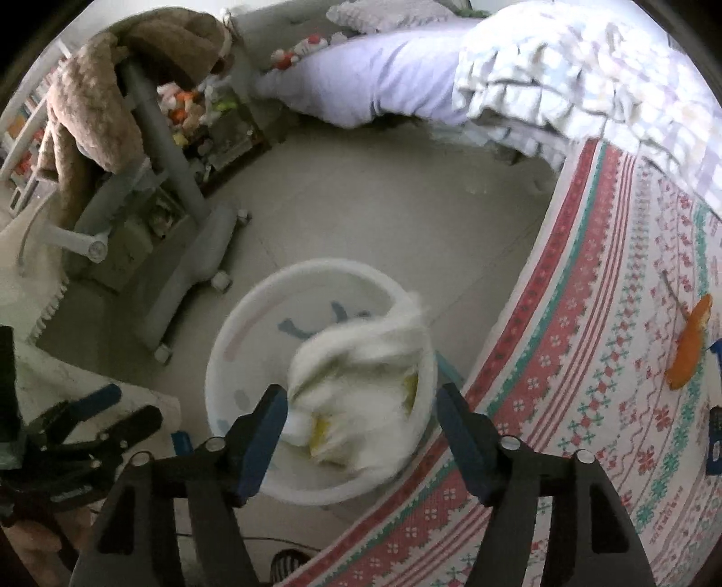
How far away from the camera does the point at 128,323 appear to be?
92.2cm

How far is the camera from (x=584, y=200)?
15.8 cm

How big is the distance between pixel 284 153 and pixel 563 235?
4.246 ft

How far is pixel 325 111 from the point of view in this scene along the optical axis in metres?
0.779

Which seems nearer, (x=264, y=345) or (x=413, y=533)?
(x=413, y=533)

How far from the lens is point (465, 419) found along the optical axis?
8.5 centimetres

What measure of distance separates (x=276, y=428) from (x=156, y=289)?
3.090 feet

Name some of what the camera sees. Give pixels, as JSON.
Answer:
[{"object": "crumpled white paper", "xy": [361, 384]}, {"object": "orange scrap", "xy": [691, 352]}, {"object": "patterned rug", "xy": [609, 316]}]

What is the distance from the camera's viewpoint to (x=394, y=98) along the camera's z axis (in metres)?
0.484

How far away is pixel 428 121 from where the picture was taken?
2.117 feet

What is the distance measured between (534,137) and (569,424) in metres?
0.387

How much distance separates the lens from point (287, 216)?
2.650ft

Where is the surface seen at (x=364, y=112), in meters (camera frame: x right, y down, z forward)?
(0.004, -0.577, 0.629)

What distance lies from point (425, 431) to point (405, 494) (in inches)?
1.53

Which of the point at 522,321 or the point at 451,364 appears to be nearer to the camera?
the point at 522,321

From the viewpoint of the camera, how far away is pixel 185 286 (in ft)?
2.406

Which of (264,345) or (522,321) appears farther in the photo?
(264,345)

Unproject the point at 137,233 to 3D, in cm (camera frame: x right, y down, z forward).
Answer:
(-116.8, -43.4, 104.1)
